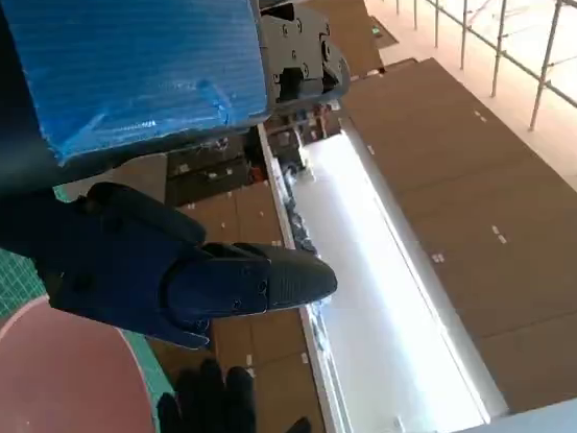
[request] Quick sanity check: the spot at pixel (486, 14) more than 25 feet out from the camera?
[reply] no
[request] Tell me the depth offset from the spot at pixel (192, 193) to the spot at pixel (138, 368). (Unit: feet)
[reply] -9.3
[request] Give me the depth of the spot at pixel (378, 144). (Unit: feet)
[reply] 9.8
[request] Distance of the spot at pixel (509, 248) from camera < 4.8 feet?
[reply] no
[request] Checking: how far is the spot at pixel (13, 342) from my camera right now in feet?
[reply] 0.9
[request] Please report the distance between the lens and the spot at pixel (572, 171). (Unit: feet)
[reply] 9.0
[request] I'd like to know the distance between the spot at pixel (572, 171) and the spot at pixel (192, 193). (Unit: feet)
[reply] 8.8
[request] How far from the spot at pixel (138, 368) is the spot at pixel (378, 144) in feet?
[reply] 9.3
